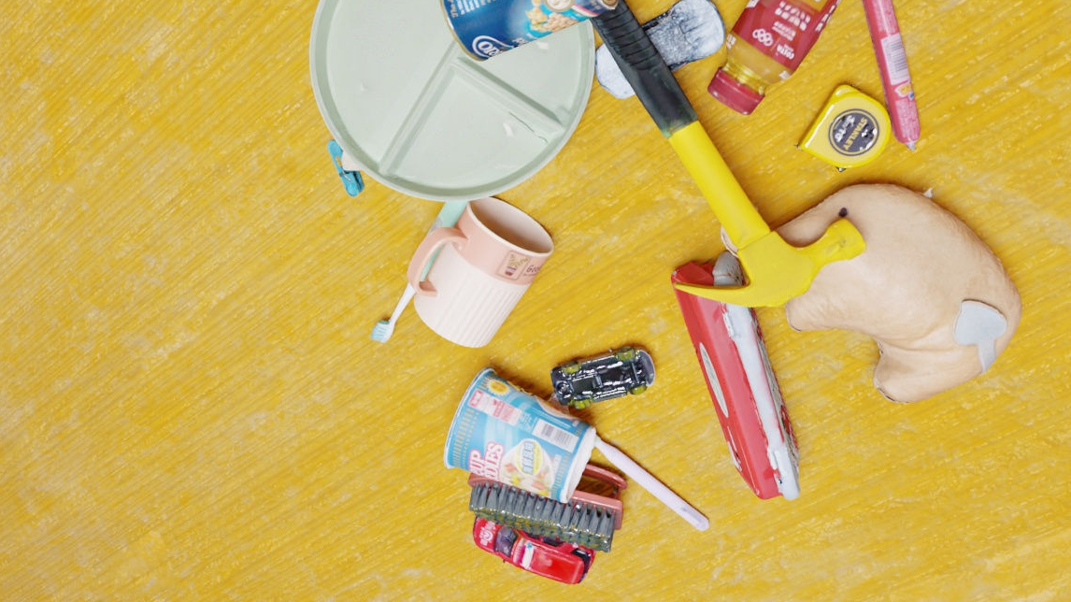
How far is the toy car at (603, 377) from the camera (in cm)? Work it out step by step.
Endpoints: (553, 391), (654, 364)
True size ≈ 9.2 cm
Size in the image = sqrt((654 - 553)^2 + (391 - 364)^2) = 105 px
Focal length ≈ 860 px
Distance = focal length * true size / size in the image = 860 * 9.2 / 105 = 75.4 cm
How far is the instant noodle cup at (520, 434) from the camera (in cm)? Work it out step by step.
Endpoints: (455, 412), (584, 468)
True size ≈ 12.4 cm
Size in the image = sqrt((584 - 455)^2 + (468 - 412)^2) = 141 px
Distance = focal length * true size / size in the image = 860 * 12.4 / 141 = 75.6 cm
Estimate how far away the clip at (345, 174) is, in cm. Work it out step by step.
Endpoints: (331, 139), (356, 196)
True size ≈ 5.5 cm
Size in the image = sqrt((356 - 331)^2 + (196 - 139)^2) = 62 px
Distance = focal length * true size / size in the image = 860 * 5.5 / 62 = 76.3 cm
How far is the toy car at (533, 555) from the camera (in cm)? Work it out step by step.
Endpoints: (472, 536), (588, 569)
True size ≈ 11.6 cm
Size in the image = sqrt((588 - 472)^2 + (569 - 536)^2) = 121 px
Distance = focal length * true size / size in the image = 860 * 11.6 / 121 = 82.4 cm
